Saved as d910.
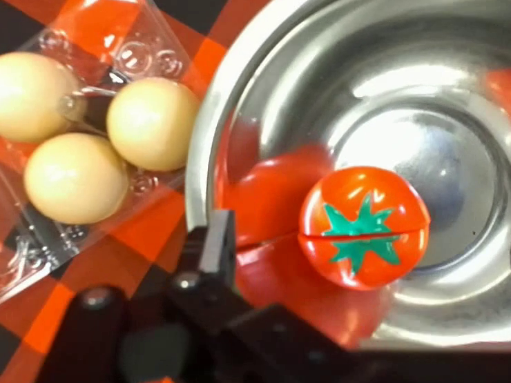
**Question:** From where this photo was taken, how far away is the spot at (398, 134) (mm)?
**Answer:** 252 millimeters.

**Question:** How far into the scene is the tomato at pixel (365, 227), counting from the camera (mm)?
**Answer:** 200 millimeters.

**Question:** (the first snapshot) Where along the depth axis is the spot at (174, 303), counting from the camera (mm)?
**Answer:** 111 millimeters.

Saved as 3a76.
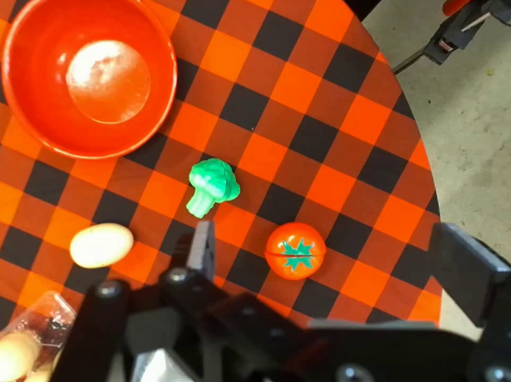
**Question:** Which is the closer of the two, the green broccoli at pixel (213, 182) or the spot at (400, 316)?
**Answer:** The green broccoli at pixel (213, 182).

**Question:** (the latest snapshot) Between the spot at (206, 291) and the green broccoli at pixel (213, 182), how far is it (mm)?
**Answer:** 270 millimeters.

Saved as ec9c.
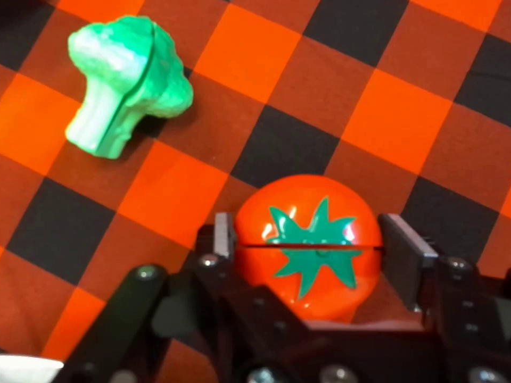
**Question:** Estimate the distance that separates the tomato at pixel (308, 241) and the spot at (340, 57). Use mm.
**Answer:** 106 millimeters.

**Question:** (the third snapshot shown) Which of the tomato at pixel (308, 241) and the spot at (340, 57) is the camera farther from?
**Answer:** The spot at (340, 57).

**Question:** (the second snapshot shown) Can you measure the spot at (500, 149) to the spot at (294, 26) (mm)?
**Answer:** 1039 millimeters.

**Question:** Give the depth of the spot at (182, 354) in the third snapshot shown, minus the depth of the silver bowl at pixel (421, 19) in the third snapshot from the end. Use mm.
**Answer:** -29 millimeters.

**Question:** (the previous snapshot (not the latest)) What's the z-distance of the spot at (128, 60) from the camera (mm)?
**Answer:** 414 millimeters.

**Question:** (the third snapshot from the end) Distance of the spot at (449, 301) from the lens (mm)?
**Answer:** 245 millimeters.

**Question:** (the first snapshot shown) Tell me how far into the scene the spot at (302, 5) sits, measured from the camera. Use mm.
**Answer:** 194 millimeters.

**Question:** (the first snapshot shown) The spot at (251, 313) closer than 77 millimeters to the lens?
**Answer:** No.

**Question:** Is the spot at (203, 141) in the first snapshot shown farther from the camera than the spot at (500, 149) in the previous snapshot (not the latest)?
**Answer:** No.

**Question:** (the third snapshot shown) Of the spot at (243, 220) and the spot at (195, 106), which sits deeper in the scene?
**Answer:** The spot at (195, 106).

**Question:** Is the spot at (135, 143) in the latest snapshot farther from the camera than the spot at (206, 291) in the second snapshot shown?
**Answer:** Yes.

